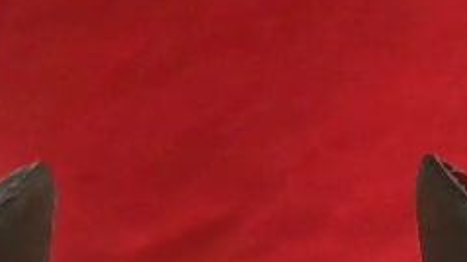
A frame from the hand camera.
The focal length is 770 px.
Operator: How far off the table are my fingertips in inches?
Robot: I'd estimate 4.0 inches.
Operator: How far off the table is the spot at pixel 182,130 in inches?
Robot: Its height is 0.0 inches.
